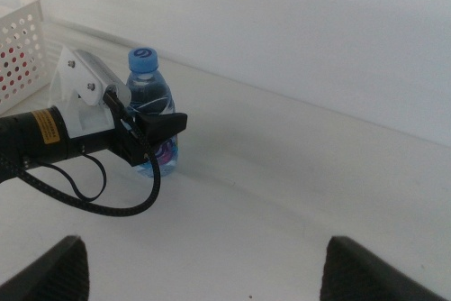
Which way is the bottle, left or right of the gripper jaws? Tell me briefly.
For alignment with the bottle, the direction of travel is left.
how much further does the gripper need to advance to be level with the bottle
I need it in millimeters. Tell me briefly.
Looking down the gripper's axis, the fingertips are behind the bottle by 336 mm.
